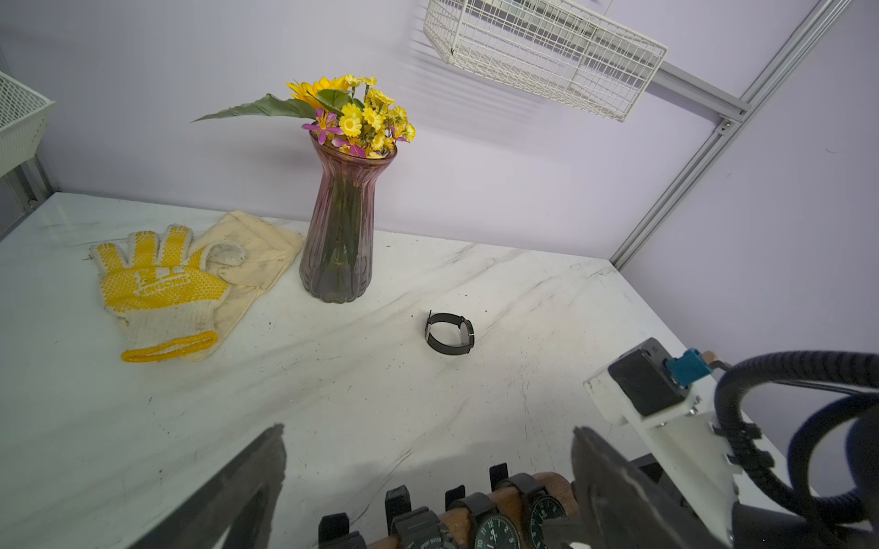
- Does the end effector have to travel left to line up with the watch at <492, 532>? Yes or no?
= No
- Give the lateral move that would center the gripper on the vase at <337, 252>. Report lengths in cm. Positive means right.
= -12.5
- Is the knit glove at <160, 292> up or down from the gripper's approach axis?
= down
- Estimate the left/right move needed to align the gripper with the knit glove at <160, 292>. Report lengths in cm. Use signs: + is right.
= -30.9
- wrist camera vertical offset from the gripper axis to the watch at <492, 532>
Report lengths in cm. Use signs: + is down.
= 17.4
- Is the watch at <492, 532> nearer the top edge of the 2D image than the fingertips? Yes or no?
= No
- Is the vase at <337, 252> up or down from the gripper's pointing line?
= down
